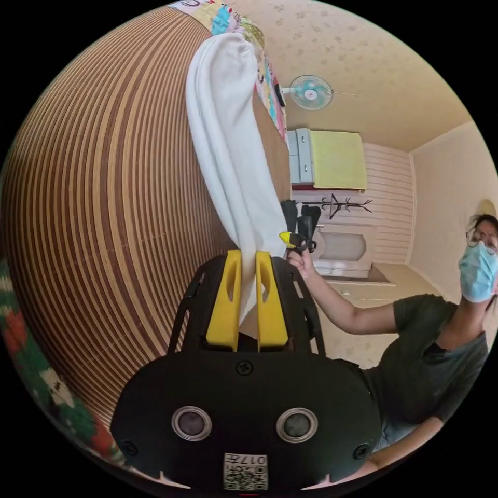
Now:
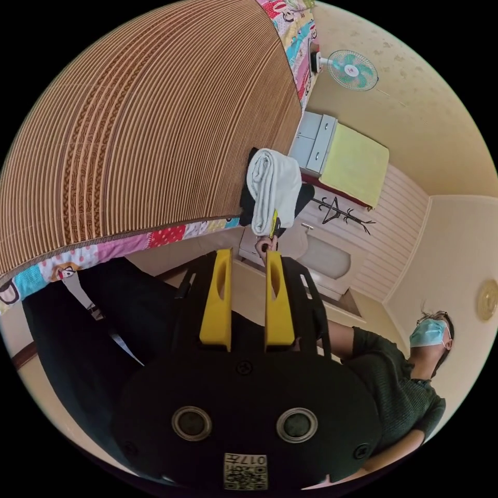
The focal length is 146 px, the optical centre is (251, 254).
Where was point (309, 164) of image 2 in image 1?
[302, 177]
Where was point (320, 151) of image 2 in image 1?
[307, 163]
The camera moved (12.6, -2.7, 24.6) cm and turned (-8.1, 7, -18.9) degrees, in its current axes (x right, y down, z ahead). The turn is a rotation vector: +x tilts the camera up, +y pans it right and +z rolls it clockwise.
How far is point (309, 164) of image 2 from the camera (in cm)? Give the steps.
In image 1: (302, 177)
Lens distortion: too large to triangulate
Depth by eye ≈ 134.8 cm
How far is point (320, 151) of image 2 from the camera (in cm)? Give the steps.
In image 1: (307, 163)
Lens distortion: too large to triangulate
Depth by eye ≈ 126.6 cm
